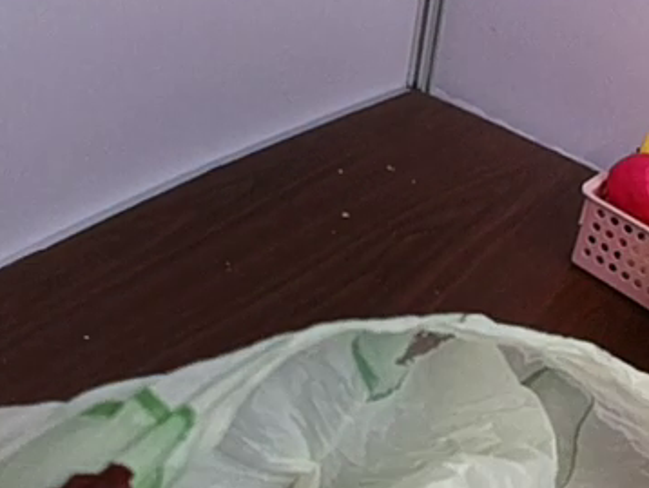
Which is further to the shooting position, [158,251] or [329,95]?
[329,95]

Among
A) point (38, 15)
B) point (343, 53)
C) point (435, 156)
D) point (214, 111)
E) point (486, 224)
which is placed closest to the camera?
point (38, 15)

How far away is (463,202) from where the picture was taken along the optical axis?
2.115 feet

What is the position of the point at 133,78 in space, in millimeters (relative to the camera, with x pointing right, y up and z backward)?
(-191, 164, -575)

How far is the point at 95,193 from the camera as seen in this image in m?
0.600

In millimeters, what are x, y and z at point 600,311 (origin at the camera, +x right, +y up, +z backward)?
(252, -60, -517)

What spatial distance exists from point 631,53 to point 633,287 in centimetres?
35.1

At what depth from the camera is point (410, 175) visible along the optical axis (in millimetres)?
686

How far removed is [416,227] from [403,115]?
0.867 ft

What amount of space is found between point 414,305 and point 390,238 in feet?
0.312

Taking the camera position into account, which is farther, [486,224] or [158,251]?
[486,224]

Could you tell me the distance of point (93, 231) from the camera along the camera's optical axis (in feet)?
1.879

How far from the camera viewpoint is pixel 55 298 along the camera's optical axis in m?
0.496

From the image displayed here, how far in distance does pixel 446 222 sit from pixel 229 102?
28.1 cm

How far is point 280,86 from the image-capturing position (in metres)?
0.729

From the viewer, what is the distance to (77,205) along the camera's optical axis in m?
0.588

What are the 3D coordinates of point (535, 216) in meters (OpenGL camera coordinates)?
(0.228, 0.031, -0.633)

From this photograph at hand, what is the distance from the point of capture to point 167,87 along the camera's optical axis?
0.612 m

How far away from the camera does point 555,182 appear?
0.697 meters

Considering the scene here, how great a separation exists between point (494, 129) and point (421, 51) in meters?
0.189

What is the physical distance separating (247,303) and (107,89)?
0.832ft

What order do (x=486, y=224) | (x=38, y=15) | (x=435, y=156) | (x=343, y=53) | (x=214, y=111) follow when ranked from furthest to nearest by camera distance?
(x=343, y=53)
(x=435, y=156)
(x=214, y=111)
(x=486, y=224)
(x=38, y=15)
